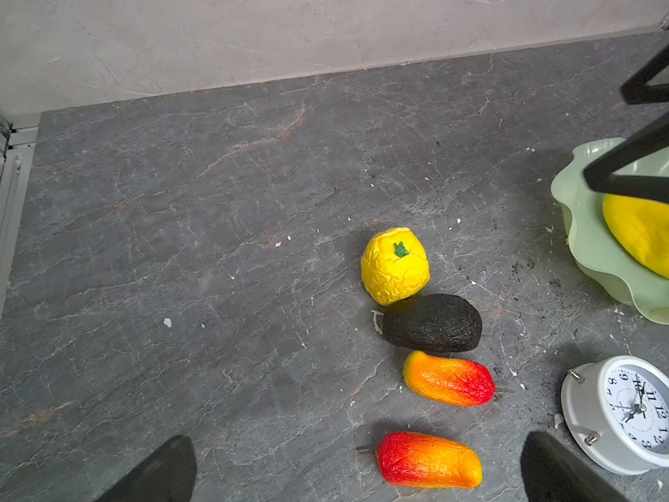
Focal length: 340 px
How far off is the white alarm clock at (624, 407) from the hand's fingertips, in mm?
About 298 mm.

sideways move needed to align with the bumpy yellow fruit at (395, 270), in mm?
Right by 37 mm.

Operator check: the dark avocado at (428, 322) left or right of TCP?
Right.

